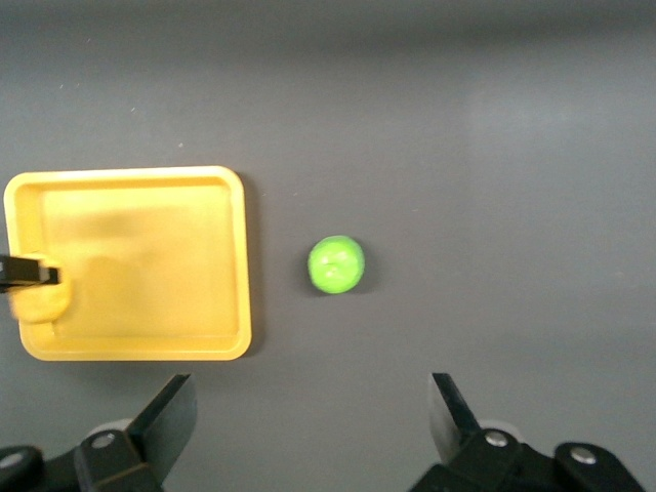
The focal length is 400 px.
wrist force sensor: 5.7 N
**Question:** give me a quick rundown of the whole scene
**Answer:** A yellow rectangular tray sits on the left of a plain grey surface, with a black part reaching in over a rounded yellow piece at its left edge. A small bright green ball-shaped object is to the right of the tray. Two black gripper jaws come in from the bottom edge.

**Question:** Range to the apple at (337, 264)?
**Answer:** 0.480 m.

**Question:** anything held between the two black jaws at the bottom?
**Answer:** No, nothing

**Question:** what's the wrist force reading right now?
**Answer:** The wrist force sensor reads 5.7 N.

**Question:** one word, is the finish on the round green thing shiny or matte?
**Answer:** Shiny

